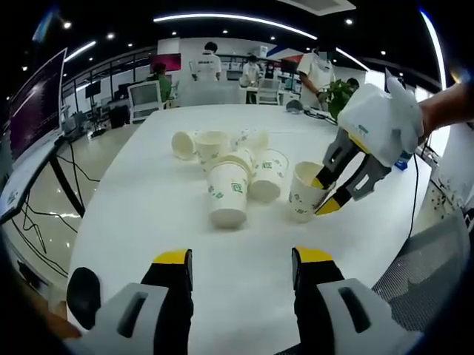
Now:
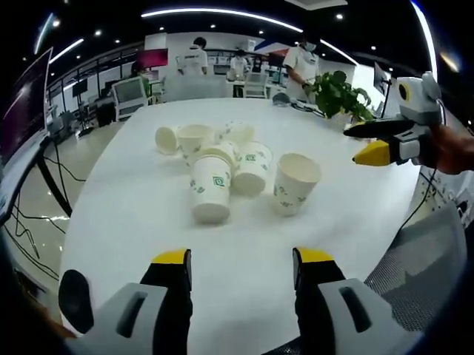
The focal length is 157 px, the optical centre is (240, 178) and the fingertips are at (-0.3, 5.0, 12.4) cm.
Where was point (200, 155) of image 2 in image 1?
[218, 161]
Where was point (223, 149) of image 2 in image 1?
[240, 156]
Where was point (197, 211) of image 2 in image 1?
[214, 216]
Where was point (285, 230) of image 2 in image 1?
[299, 236]
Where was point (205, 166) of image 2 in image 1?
[223, 172]
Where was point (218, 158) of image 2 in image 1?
[235, 165]
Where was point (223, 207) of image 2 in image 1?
[240, 213]
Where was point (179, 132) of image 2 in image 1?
[196, 138]
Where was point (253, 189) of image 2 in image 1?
[269, 196]
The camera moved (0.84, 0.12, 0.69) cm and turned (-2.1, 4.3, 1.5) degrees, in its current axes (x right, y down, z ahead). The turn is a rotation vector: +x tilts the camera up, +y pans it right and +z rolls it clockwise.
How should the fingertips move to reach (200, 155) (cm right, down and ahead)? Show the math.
Same point in image 1: (218, 161)
Lens distortion: small
Without the rotation = (218, 161) rotated by (2.1, -4.3, -1.5) degrees = (205, 156)
Disparity in x = 205 - 200 = 5 px, too small to triangulate
Estimated depth ≈ 26.6 cm
Right of the camera ≈ -6.9 cm
Down from the camera ≈ -4.0 cm
From the fingertips = (right, down, depth) - fingertips = (-6.9, -4.0, 26.6) - (-0.3, 5.0, 12.4) = (-6.6, -9.0, 14.2) cm
Is that point where the fingertips would close? no
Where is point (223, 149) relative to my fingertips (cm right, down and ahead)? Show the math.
Same point in image 1: (240, 156)
Lens distortion: small
Without the rotation = (240, 156) rotated by (2.1, -4.3, -1.5) degrees = (228, 150)
Disparity in x = 228 - 223 = 5 px, too small to triangulate
Estimated depth ≈ 27.1 cm
Right of the camera = (x - centre x) × depth / focal length = (223 - 240) × 27.1 / 157 = -2.9 cm
Down from the camera = (y - centre y) × depth / focal length = (149 - 178) × 27.1 / 157 = -5.0 cm
From the fingertips = (right, down, depth) - fingertips = (-2.9, -5.0, 27.1) - (-0.3, 5.0, 12.4) = (-2.6, -10.0, 14.7) cm
Is that point where the fingertips would close? no
